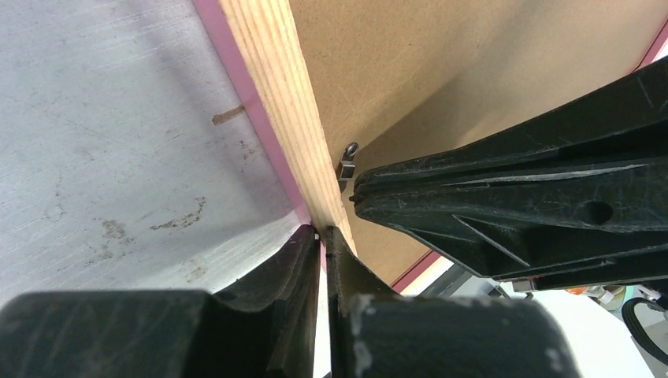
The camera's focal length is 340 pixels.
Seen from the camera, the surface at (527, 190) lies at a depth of 0.119 m.
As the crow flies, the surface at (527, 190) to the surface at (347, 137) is 0.068 m.
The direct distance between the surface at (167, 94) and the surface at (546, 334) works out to 0.096 m.
